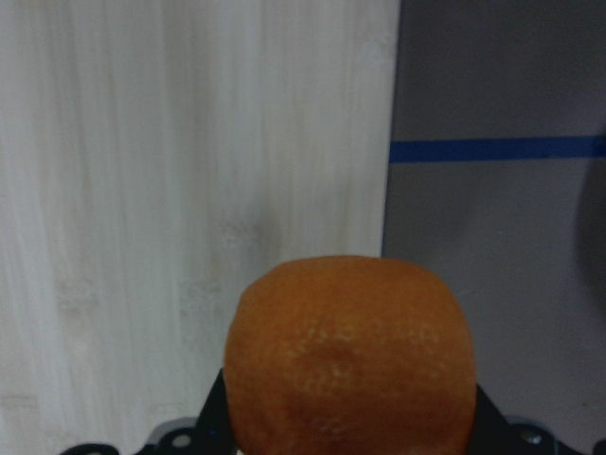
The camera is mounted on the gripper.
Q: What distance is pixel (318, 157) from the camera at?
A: 190 millimetres.
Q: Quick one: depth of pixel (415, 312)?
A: 114 millimetres.
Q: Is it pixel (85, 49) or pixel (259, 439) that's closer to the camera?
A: Pixel (259, 439).
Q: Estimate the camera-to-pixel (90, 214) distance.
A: 195 millimetres.
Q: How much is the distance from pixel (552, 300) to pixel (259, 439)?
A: 182 millimetres.
